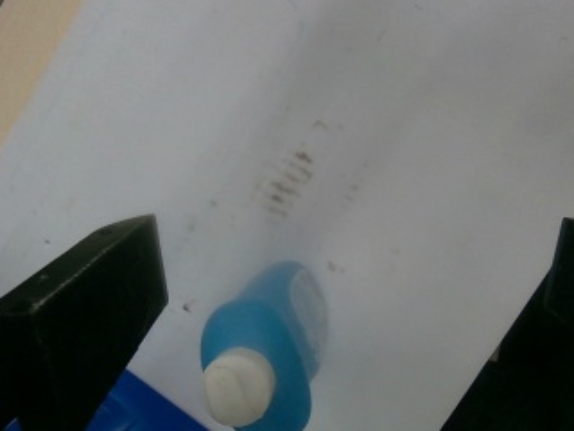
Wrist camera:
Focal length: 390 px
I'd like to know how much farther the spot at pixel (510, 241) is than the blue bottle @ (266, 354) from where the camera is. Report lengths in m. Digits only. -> 0.14
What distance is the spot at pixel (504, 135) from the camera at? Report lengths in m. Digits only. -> 0.33
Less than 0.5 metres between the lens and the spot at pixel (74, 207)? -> yes
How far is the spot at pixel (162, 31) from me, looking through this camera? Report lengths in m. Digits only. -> 0.38
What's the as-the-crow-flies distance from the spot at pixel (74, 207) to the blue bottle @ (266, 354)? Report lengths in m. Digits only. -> 0.30
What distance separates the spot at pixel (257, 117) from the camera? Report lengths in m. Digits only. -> 0.37
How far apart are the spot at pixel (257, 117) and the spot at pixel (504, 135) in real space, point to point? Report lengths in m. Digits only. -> 0.22
